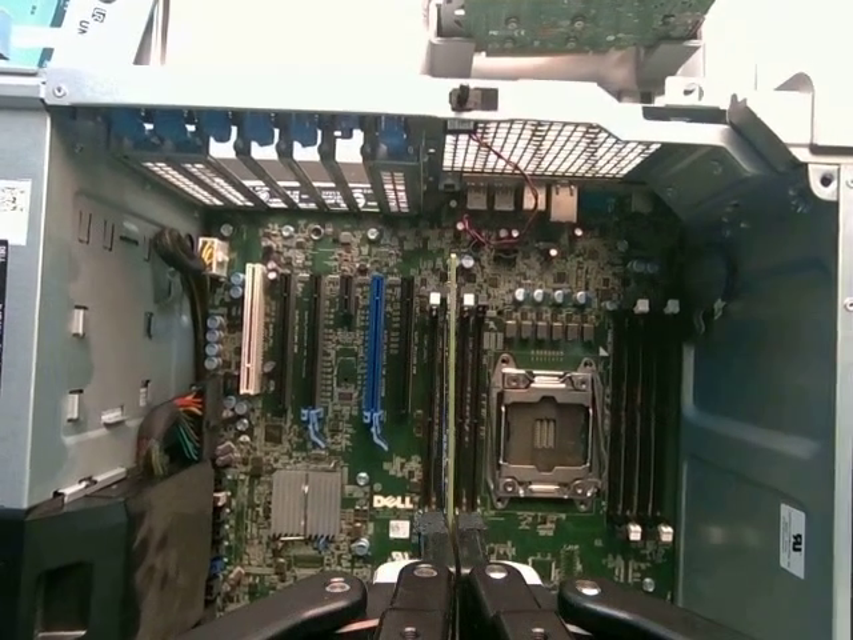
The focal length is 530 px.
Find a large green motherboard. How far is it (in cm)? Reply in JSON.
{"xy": [387, 347], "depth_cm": 35.9}
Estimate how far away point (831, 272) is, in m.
0.22
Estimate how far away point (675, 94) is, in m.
0.23
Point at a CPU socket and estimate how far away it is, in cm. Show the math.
Pixel: (543, 434)
Edge pixels: (543, 497), (545, 370)
Size in the image = √((545 - 543)² + (497 - 370)²) = 127 px
True size ≈ 8.5 cm
Depth = focal length × true size / size in the image = 530 × 8.5 / 127 = 35.5 cm
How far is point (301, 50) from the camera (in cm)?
37.7
